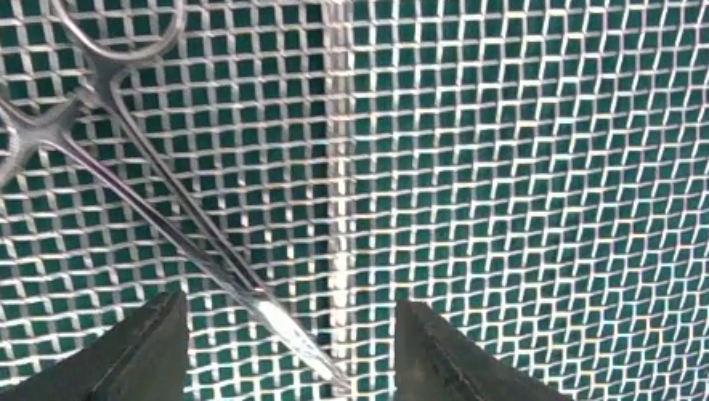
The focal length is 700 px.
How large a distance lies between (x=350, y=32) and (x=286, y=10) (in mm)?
15

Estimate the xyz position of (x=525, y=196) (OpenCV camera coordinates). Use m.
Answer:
(0.044, -0.001, 0.183)

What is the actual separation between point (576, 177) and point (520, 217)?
0.018 meters

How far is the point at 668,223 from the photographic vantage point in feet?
0.655

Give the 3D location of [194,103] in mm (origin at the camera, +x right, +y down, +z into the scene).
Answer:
(-35, -21, 150)

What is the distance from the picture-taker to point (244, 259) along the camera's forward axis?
166 millimetres

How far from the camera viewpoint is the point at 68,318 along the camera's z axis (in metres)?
0.158

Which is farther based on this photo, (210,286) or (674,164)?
(674,164)

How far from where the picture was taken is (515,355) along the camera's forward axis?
197 millimetres

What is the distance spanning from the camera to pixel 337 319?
179mm

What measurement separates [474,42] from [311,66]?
39mm

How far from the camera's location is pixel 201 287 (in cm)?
16.4

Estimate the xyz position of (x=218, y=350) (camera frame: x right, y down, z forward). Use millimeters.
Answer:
(-34, 38, 172)

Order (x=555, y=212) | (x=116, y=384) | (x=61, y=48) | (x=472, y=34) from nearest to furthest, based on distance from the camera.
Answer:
(x=116, y=384) → (x=61, y=48) → (x=472, y=34) → (x=555, y=212)

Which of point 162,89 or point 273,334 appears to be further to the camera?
point 273,334

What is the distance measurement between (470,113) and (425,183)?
0.020 m

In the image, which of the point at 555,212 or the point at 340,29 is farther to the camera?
the point at 555,212

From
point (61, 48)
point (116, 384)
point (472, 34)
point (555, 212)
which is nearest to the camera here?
point (116, 384)

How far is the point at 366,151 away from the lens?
16.6 cm

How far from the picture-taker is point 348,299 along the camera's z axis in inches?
6.99

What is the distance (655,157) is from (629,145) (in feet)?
0.034

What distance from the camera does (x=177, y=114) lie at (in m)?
0.150

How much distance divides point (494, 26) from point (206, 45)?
6.7 centimetres
